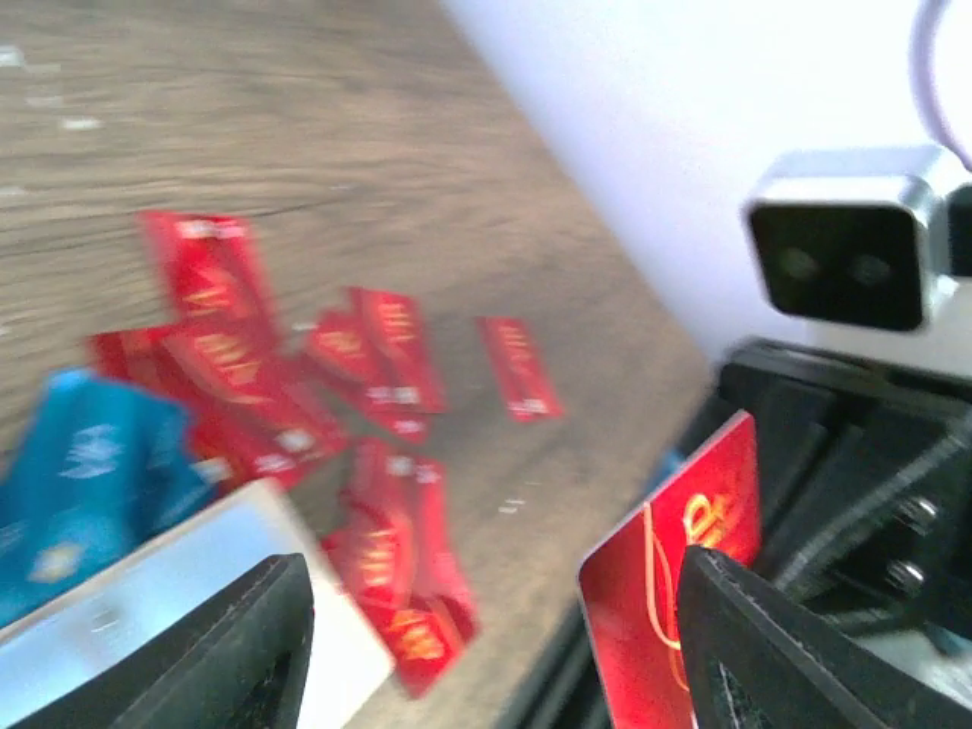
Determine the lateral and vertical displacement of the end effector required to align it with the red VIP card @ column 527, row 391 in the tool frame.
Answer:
To line the gripper up with the red VIP card @ column 527, row 391 in its own frame, it should move 2.5 cm to the right and 12.6 cm down.
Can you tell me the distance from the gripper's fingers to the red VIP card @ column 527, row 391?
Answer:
The straight-line distance between the gripper tips and the red VIP card @ column 527, row 391 is 34.2 cm.
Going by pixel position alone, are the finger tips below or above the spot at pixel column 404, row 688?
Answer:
In the image, the finger tips are above the spot at pixel column 404, row 688.
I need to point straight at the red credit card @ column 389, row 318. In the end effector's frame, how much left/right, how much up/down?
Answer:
The alignment correction needed for the red credit card @ column 389, row 318 in gripper coordinates is 6.6 cm to the left and 5.9 cm down.
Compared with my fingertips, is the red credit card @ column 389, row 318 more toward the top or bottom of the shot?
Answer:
The red credit card @ column 389, row 318 is closer to the top edge than the fingertips.
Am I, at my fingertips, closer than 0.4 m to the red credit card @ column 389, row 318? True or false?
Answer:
True
